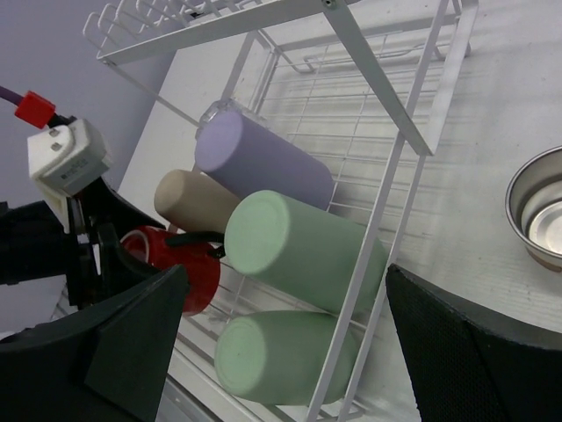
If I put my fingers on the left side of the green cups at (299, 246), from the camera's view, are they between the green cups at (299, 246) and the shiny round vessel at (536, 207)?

no

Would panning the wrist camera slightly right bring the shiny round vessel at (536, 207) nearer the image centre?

yes

